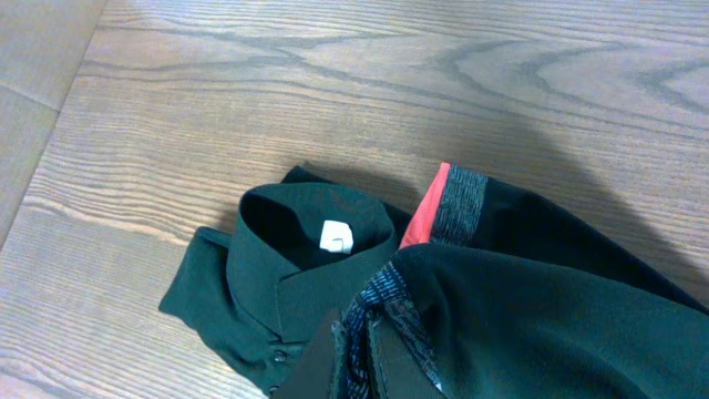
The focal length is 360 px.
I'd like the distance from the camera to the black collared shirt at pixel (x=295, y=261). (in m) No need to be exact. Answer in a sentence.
The black collared shirt at pixel (x=295, y=261) has a depth from the camera of 0.32 m.
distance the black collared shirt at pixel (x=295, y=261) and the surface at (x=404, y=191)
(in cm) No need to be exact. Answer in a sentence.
Measured point to point, the black collared shirt at pixel (x=295, y=261) and the surface at (x=404, y=191) are 13 cm apart.
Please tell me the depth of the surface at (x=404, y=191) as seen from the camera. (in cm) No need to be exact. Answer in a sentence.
The camera is separated from the surface at (x=404, y=191) by 37 cm.
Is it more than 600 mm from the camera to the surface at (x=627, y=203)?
No.
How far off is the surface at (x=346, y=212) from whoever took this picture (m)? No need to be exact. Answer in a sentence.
The distance between the lens and the surface at (x=346, y=212) is 0.33 m.
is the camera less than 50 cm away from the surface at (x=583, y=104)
Yes.
